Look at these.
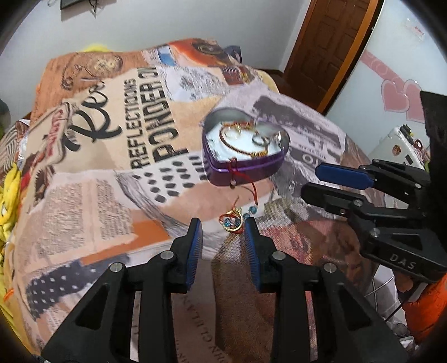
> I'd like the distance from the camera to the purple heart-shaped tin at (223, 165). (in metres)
0.153 m
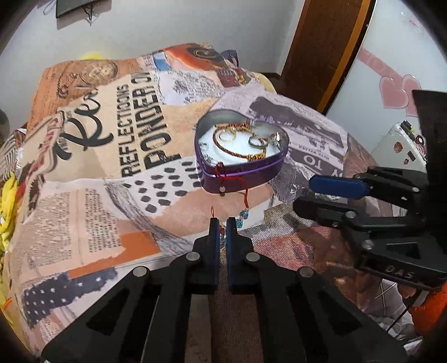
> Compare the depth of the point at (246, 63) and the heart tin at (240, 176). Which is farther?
the point at (246, 63)
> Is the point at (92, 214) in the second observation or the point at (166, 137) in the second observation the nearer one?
the point at (92, 214) in the second observation
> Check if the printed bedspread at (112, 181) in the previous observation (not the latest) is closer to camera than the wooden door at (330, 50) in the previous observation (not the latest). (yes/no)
yes
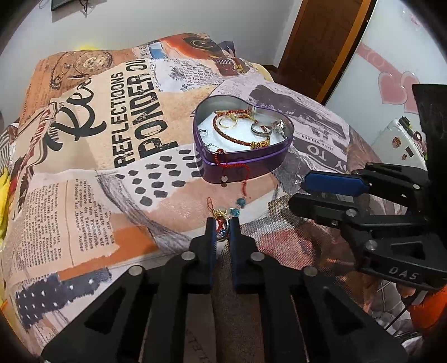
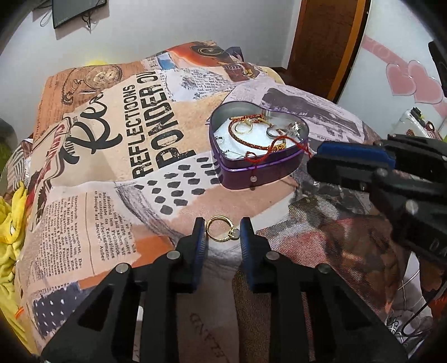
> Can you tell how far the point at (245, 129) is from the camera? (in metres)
0.166 m
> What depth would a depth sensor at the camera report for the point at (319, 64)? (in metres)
1.316 m
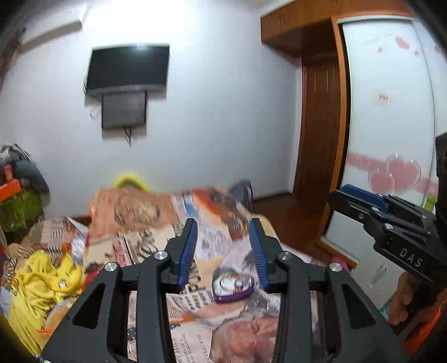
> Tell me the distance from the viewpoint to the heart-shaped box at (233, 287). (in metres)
0.337 m
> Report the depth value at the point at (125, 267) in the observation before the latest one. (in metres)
0.065 m
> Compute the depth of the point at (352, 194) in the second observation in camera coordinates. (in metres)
0.121 m
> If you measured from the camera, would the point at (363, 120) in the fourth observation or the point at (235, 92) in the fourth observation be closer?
the point at (235, 92) in the fourth observation
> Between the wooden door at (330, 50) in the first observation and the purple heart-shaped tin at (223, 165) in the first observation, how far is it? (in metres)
1.974 m
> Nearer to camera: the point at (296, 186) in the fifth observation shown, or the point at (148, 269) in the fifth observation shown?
the point at (148, 269) in the fifth observation shown
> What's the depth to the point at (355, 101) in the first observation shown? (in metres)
0.801 m
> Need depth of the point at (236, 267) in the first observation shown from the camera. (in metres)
0.125 m
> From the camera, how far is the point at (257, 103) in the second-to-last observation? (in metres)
0.238 m
